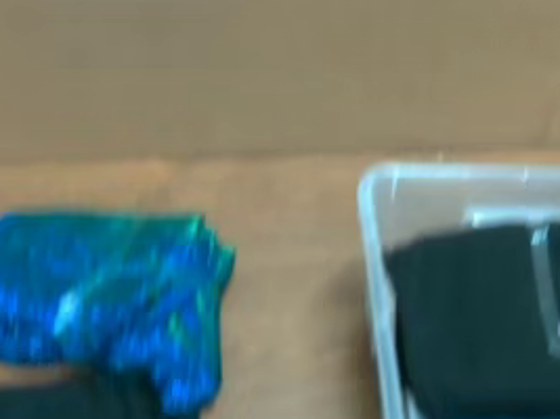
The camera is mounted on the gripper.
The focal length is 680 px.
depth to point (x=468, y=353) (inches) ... 18
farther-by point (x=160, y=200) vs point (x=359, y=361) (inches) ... 6
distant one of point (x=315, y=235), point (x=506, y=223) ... point (x=315, y=235)
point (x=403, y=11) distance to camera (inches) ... 26
